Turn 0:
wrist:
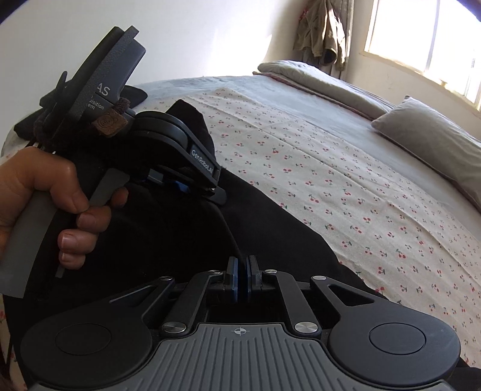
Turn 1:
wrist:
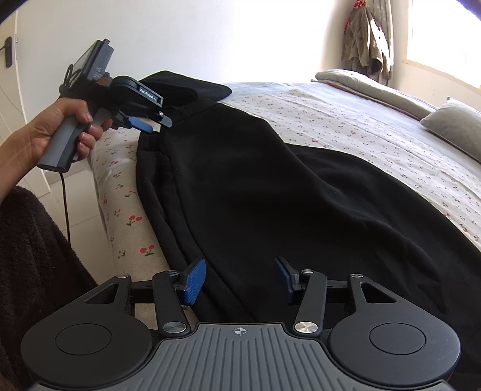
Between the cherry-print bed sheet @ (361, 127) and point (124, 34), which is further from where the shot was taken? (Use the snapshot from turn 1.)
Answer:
Point (124, 34).
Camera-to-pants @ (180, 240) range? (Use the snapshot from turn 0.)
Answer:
~17.8 centimeters.
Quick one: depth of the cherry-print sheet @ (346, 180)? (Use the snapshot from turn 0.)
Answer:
~36.9 centimeters.
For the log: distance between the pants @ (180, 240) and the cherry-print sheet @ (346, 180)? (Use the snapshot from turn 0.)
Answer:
~31.3 centimeters.
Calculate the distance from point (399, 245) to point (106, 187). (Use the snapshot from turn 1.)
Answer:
~35.9 centimeters.
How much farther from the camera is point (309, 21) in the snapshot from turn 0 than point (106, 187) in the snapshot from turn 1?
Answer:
126.0 centimeters.
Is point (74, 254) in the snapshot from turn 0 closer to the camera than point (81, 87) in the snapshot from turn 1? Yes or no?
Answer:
Yes.
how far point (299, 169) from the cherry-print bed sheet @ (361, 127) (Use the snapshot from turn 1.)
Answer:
~40.2 centimeters.
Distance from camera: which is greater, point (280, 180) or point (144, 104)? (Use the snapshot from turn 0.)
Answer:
Point (144, 104).
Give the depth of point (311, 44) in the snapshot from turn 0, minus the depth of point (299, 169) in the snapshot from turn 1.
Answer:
141.9 centimeters.
